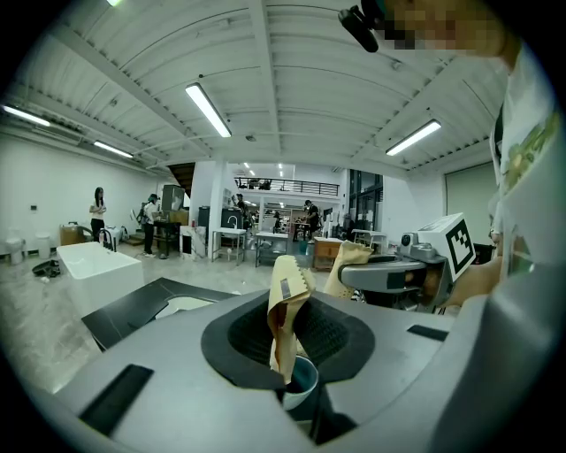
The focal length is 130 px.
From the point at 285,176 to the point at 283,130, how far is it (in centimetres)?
292.1

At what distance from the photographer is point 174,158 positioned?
333.8cm

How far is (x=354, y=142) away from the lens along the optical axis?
2.343 metres

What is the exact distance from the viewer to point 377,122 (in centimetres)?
179.0

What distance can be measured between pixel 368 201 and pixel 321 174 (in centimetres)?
248.8

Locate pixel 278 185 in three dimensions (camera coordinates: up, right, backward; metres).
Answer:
(1.716, -0.215, -5.476)

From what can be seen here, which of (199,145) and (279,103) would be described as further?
(199,145)

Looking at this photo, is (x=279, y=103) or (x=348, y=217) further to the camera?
(x=348, y=217)

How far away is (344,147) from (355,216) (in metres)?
3.708

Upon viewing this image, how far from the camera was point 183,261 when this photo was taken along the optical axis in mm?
2774

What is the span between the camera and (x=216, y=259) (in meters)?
3.234

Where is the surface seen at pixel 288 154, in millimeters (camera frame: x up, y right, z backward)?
(1947, 149, -3369)

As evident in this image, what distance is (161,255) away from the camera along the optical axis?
266.3 centimetres

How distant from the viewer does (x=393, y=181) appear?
4.202m

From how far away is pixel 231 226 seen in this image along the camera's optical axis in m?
3.376

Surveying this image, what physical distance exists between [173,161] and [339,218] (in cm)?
668.1

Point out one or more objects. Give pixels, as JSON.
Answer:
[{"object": "wrapped toothbrush", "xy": [287, 312]}]

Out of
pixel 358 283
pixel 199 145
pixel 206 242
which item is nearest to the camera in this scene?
pixel 358 283
